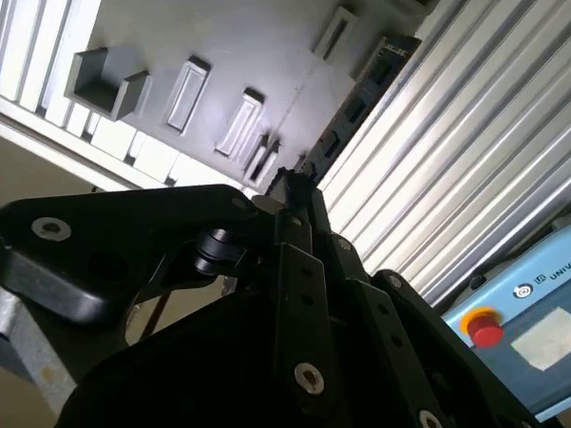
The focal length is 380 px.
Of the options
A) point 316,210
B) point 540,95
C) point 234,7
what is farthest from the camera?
point 540,95

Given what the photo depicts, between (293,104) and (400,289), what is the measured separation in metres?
0.219

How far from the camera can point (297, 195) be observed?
0.474 ft

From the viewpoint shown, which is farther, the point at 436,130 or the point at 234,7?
the point at 436,130

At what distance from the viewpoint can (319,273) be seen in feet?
0.308

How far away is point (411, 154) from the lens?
32.2 centimetres

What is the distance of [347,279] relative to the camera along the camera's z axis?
0.103 m

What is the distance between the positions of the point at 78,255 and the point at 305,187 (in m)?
0.096

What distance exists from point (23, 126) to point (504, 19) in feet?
1.300

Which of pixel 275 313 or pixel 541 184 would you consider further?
pixel 541 184

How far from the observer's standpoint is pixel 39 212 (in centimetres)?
7.3

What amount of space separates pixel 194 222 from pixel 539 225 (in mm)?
369

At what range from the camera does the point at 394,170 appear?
33.0 cm

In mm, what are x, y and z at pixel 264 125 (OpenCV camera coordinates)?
(-17, -72, 307)

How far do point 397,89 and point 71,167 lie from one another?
290 mm

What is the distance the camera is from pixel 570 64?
0.934ft

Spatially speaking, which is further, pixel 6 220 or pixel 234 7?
pixel 234 7

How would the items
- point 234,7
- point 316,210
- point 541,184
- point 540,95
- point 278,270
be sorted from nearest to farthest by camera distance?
point 278,270
point 316,210
point 234,7
point 540,95
point 541,184

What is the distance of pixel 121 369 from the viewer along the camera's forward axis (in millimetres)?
59

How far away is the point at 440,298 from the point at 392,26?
0.898ft

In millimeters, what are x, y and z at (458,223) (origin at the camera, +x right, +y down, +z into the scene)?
(163, 9, 354)

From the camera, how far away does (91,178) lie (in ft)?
1.115

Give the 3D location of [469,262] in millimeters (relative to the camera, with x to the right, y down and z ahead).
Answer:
(185, 49, 376)
